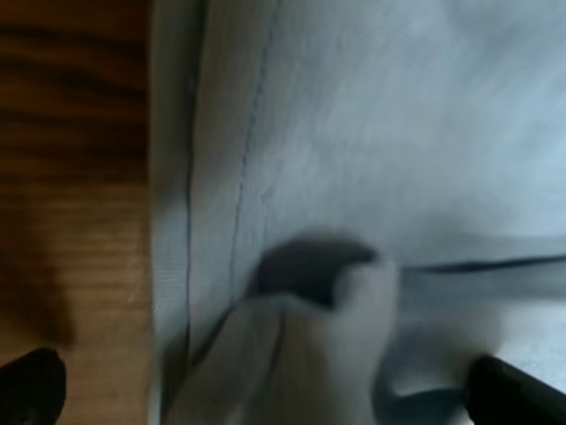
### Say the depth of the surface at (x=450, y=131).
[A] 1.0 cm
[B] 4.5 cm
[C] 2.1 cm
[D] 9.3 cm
[D] 9.3 cm

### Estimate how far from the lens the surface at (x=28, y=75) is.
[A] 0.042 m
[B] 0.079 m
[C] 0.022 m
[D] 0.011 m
[B] 0.079 m

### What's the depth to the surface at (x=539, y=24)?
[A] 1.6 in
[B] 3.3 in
[B] 3.3 in

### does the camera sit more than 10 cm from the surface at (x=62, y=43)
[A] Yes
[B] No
[B] No

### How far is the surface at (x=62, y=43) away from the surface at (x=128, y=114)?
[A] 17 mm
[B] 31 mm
[A] 17 mm

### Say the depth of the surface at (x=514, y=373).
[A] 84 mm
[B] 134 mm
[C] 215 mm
[A] 84 mm

